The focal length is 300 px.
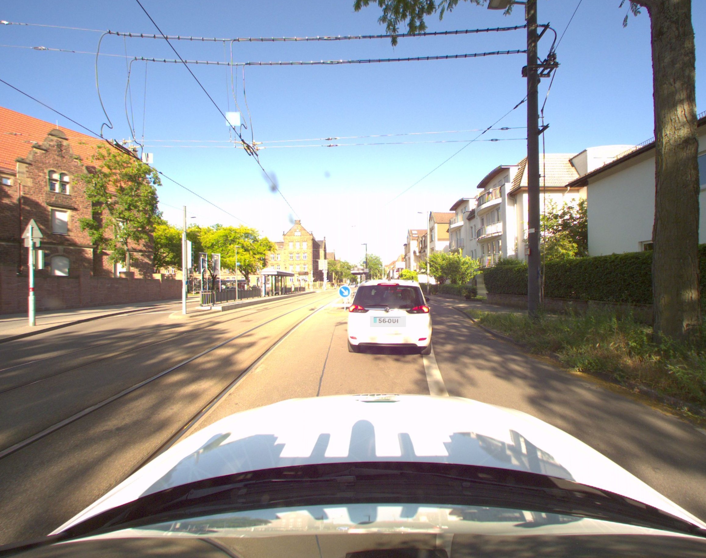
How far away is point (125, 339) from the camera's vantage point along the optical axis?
369 inches

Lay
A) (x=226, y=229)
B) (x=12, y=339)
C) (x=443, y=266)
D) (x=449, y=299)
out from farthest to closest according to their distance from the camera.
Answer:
(x=226, y=229)
(x=443, y=266)
(x=449, y=299)
(x=12, y=339)

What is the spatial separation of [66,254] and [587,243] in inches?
1844

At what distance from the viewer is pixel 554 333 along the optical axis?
19.3ft

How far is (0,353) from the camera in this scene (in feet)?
25.7

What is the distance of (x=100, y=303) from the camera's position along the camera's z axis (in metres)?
23.1

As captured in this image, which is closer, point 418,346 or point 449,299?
point 418,346

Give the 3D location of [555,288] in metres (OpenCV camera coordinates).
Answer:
(8.55, 0.38, 11.86)

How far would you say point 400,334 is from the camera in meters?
5.75

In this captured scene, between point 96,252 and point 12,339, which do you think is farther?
point 96,252

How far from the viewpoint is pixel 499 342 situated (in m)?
7.53

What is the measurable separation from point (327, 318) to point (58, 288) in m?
18.5

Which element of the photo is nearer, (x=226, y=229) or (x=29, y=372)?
(x=29, y=372)

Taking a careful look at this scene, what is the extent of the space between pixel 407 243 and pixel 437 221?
21632mm

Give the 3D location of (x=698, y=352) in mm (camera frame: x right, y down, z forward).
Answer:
(4435, 925, 3486)

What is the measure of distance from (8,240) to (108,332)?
31.1 metres

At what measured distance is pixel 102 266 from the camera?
36058 mm

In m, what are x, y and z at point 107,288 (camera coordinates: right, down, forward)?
(-18.64, 0.71, 23.93)

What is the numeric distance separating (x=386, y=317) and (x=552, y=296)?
33.2ft

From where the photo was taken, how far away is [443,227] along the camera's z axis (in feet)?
160

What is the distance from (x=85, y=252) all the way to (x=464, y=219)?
42.5 meters

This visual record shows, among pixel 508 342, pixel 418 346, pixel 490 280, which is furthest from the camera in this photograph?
pixel 490 280

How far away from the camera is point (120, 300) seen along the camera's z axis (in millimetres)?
25323
